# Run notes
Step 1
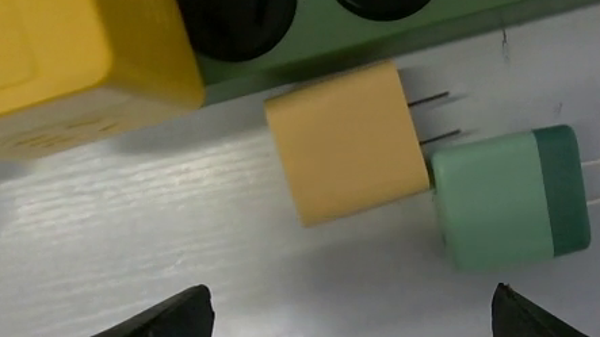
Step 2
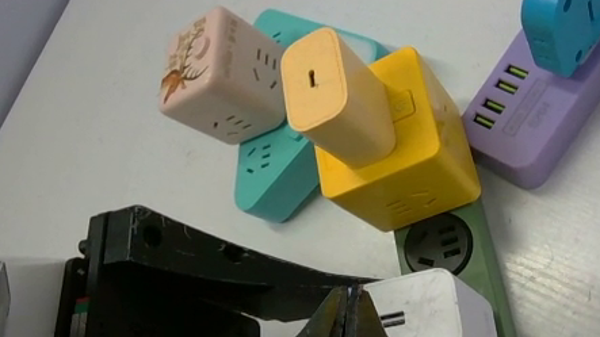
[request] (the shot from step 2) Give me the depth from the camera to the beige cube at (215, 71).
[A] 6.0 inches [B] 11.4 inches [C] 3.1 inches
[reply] [B]
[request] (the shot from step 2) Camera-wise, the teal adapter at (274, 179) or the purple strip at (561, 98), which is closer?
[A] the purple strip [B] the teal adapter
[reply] [A]
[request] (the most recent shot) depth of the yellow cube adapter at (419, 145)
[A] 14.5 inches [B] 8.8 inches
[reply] [B]
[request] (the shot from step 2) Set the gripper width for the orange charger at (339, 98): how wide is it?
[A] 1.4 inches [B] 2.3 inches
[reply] [B]
